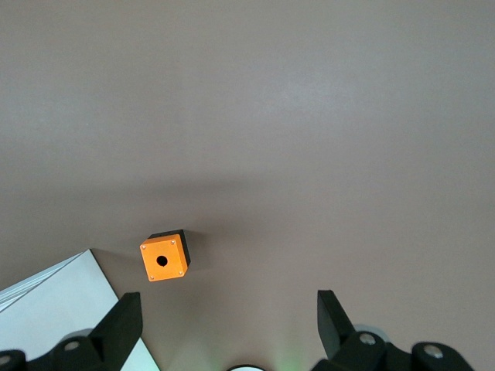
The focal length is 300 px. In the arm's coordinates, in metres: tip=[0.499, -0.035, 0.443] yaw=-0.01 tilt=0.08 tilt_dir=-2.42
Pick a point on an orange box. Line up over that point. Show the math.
Orange box: pixel (164, 251)
Spot straight below the gripper: (254, 178)
Error right in the picture ~ -0.174 m
Error up in the picture ~ -0.131 m
Picture right, in the arm's axes = (cos(yaw), sin(yaw)) = (cos(-0.01), sin(-0.01)) = (1.000, -0.010)
Picture up, in the arm's axes = (-sin(yaw), cos(yaw)) = (0.010, 1.000)
Move = error right * picture right + error up * picture up = -0.174 * (1.000, -0.010) + (-0.131) * (0.010, 1.000) = (-0.175, -0.129) m
Goal = tip + move = (0.499, -0.035) + (-0.175, -0.129) = (0.324, -0.164) m
Distance to move = sqrt((-0.175)**2 + (-0.129)**2) = 0.217 m
Lined up to begin with (within 0.02 m)? 0.217 >= 0.02, so no
